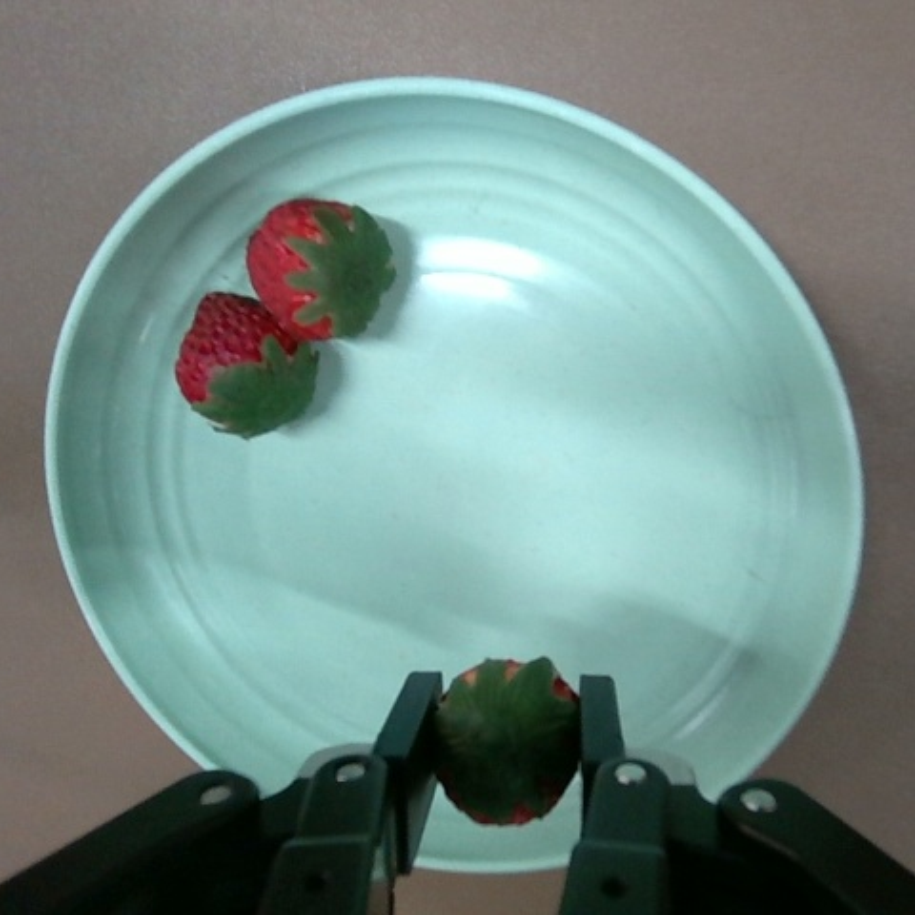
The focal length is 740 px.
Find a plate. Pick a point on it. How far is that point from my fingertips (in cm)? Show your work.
Where the fingertips would meet: pixel (508, 744), depth ~ 16.4 cm
Plate: pixel (576, 456), depth ~ 19.0 cm
Ahead = object depth - fingertip depth = 19.0 - 16.4 = 2.6 cm
Right of the fingertips ~ 1.6 cm
Down from the fingertips ~ -6.5 cm
Straight-line distance = sqrt(ahead**2 + right**2 + down**2) = sqrt(2.6**2 + 1.6**2 + (-6.5)**2) = 7.2 cm
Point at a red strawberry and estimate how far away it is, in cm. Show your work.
Location: (246, 372)
Edges: (191, 325), (296, 414)
Apparent size = sqrt((296 - 191)**2 + (414 - 325)**2) = 138 px
Physical size ~ 3.1 cm
Depth = focal length * physical size / apparent size = 740 * 3.1 / 138 = 16.6 cm
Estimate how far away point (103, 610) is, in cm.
19.5
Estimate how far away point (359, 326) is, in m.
0.171
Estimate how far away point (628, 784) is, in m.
0.115
